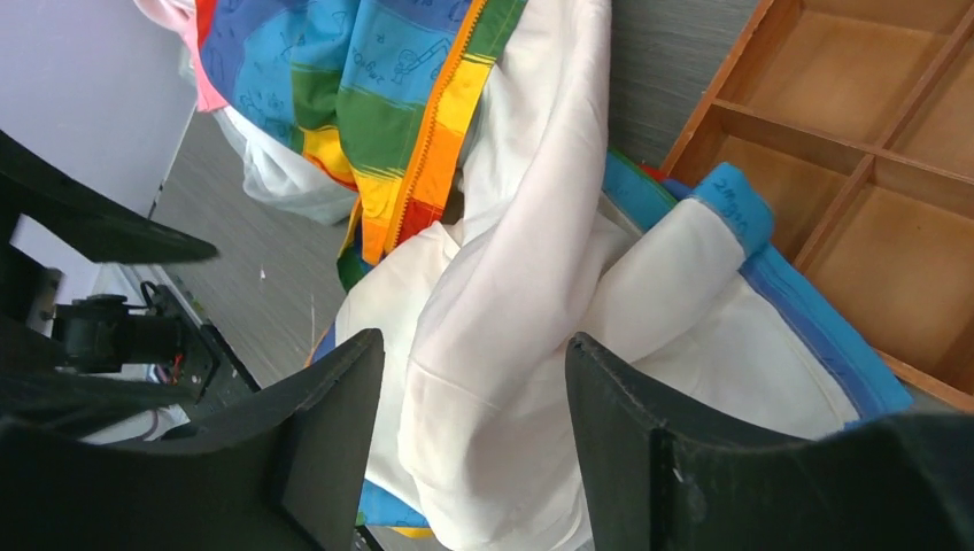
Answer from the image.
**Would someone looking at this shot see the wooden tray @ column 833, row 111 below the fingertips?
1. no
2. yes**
1.

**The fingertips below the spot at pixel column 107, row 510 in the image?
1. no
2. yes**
1.

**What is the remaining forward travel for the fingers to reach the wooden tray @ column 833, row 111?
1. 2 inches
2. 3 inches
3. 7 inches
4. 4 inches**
3.

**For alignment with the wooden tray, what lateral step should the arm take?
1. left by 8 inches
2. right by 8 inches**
2.

